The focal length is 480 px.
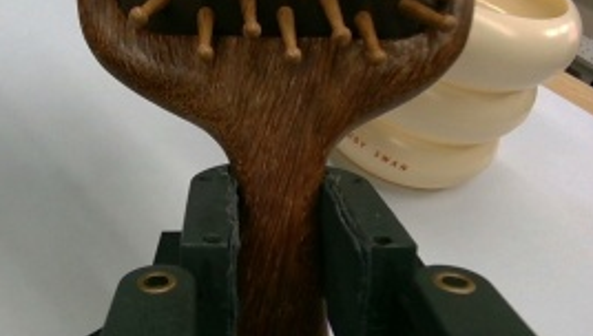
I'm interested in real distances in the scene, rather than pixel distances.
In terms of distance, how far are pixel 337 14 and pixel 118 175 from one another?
0.164 metres

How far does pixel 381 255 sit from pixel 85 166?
7.25 inches

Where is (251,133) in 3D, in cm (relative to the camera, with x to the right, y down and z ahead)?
(-0.9, -0.7, 9.4)

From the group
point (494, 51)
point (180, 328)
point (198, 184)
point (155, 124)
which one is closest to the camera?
point (180, 328)

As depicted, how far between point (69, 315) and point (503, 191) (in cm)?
24.1

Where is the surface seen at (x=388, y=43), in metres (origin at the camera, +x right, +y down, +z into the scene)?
(0.018, -0.024, 0.097)

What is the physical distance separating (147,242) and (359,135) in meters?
0.119

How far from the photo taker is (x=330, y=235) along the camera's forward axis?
9.0 cm

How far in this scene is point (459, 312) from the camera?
0.220ft

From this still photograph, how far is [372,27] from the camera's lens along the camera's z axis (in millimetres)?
94

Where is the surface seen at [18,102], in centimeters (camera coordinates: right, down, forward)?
(-14.6, -3.5, 23.6)

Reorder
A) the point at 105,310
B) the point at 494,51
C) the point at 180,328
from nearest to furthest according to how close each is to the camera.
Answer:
the point at 180,328 → the point at 105,310 → the point at 494,51

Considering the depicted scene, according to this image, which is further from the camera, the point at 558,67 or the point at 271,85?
the point at 558,67

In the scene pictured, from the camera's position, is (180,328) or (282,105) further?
(282,105)

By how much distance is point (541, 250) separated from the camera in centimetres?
26.7

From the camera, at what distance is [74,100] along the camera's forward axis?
9.79 inches

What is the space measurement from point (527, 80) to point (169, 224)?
0.170 meters

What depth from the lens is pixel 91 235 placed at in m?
0.196

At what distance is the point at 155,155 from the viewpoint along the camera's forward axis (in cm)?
23.8

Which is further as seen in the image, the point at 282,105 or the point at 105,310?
the point at 105,310

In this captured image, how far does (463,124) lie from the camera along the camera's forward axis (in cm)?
23.5

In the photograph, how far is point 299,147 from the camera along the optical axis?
0.095m
